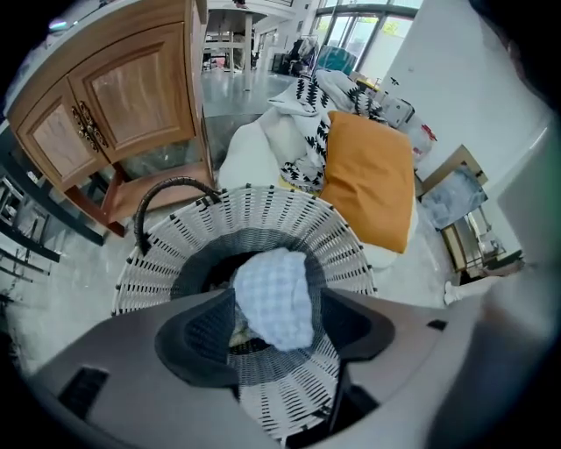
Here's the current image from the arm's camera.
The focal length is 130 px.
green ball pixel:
Can't see any green ball.
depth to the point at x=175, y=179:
127 mm.
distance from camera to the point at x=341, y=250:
258 mm.
